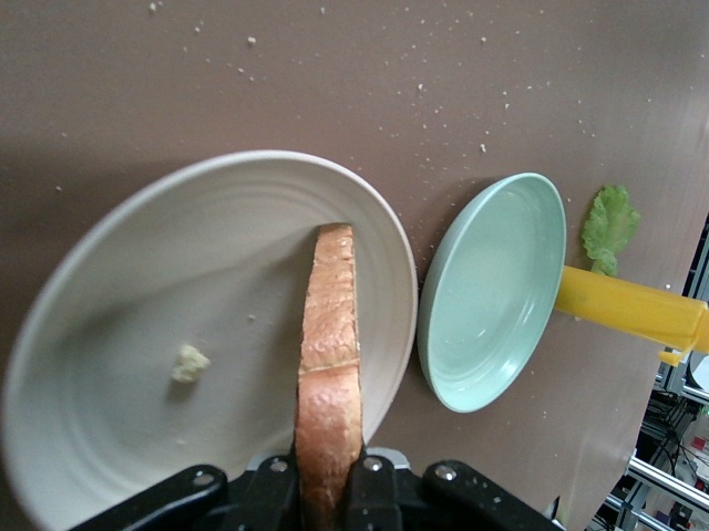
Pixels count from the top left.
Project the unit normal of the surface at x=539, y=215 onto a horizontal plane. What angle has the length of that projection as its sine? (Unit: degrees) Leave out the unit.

38

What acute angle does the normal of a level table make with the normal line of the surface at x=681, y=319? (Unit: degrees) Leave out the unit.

86

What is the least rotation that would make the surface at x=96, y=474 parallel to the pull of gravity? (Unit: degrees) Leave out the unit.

75

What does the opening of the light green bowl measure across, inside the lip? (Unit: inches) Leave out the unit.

7.5

